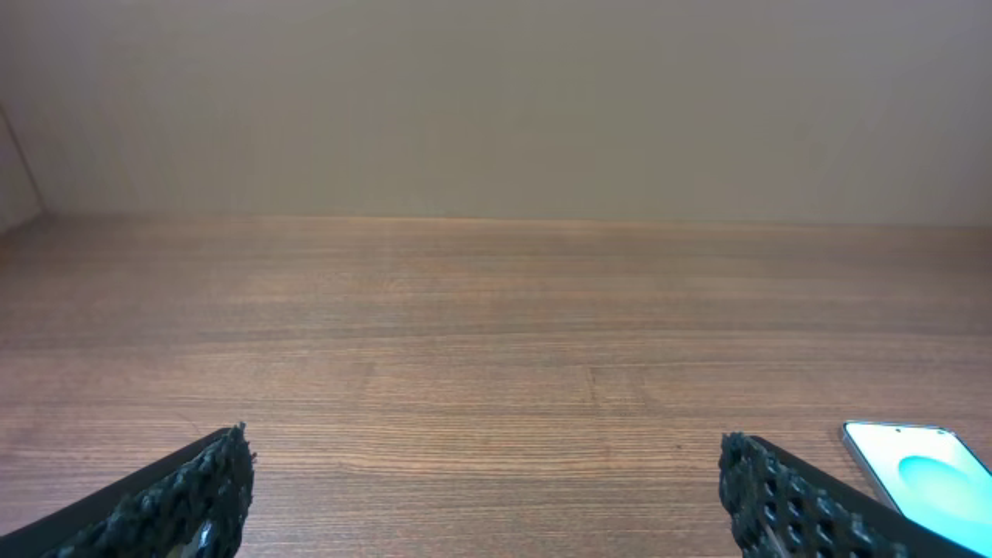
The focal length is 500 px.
Q: Operator question: how far should I jog the arm left/right and up/down to center on the phone, in centimeters?
A: right by 25.6; down by 16.1
Q: How much farther forward along the gripper's pointing direction is the phone than the fingertips, in centimeters?
A: 14.4
